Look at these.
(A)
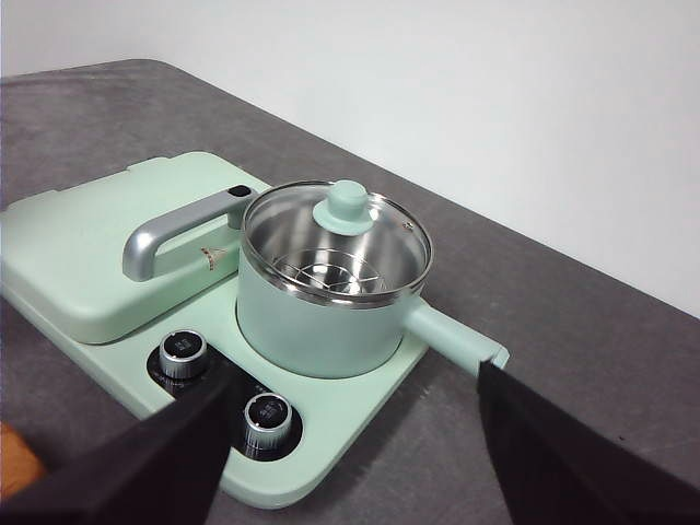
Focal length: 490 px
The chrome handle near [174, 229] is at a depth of 16 inches.
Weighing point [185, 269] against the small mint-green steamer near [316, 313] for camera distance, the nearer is the small mint-green steamer near [316, 313].
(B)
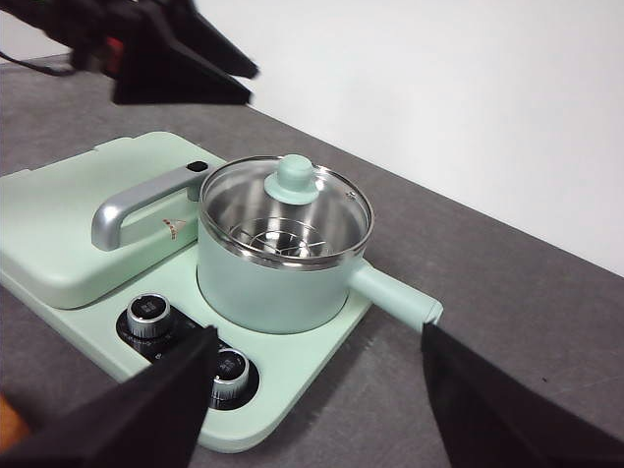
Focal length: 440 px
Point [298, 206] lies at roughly 16 inches from the camera.
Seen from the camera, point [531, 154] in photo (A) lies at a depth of 28 inches.
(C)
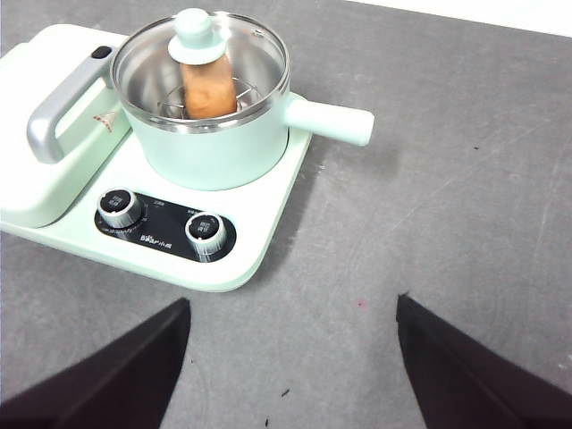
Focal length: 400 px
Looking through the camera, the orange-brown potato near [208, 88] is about 14 inches away.
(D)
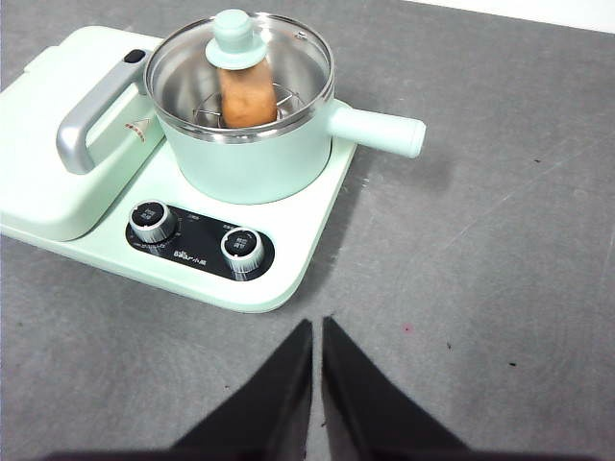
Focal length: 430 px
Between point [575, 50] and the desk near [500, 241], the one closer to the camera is the desk near [500, 241].
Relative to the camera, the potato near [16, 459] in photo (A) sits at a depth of 12 inches.
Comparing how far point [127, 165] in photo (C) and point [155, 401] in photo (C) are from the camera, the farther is point [127, 165] in photo (C).
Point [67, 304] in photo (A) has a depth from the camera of 14 inches.
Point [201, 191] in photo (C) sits 16 inches from the camera.
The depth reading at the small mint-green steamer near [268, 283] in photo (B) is 14 inches.
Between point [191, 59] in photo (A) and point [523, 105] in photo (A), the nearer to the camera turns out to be point [523, 105] in photo (A).
